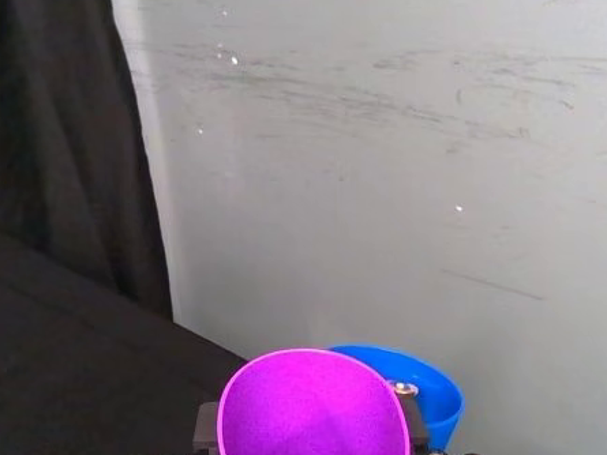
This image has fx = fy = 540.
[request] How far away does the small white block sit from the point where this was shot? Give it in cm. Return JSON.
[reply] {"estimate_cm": null}
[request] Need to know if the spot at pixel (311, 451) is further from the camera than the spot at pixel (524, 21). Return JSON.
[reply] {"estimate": false}
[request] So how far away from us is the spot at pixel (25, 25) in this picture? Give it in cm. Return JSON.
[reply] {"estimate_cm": 69.4}
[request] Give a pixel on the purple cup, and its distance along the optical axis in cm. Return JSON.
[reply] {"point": [311, 436], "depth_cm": 16.1}
